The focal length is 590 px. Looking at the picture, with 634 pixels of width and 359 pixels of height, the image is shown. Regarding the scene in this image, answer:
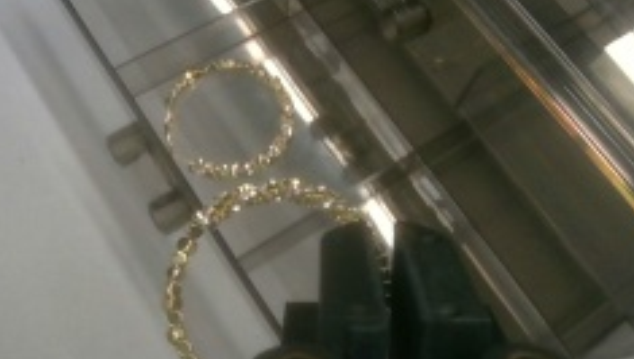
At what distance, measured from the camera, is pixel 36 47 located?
240 mm

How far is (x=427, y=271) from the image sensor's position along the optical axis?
0.084 metres

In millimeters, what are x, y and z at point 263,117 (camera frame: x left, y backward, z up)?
(22, -240, 25)

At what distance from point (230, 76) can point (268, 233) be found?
7.0 centimetres

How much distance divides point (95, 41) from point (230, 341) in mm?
132

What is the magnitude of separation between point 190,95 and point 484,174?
0.414ft

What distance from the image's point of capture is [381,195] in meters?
0.226

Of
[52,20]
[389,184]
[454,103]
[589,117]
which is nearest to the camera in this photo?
[589,117]

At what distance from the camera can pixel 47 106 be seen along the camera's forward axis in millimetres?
229

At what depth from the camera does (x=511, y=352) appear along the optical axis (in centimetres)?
7.1

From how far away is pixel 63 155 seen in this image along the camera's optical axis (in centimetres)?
22.2

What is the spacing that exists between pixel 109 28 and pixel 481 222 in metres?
0.170

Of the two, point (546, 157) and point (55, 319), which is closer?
point (546, 157)

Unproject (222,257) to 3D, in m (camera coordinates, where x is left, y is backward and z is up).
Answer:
(0.034, -0.213, -0.029)

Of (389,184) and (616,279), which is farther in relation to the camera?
(389,184)

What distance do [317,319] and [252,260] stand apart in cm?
13.3

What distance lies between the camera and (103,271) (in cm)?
20.5

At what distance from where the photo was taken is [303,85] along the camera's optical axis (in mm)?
237

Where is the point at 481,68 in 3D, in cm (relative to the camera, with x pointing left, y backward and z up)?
(-4.1, -14.9, 2.8)

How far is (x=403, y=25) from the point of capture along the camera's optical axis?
6.16 inches

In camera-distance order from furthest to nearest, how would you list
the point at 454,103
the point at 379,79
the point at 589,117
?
1. the point at 379,79
2. the point at 454,103
3. the point at 589,117

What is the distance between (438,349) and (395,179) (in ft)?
0.462
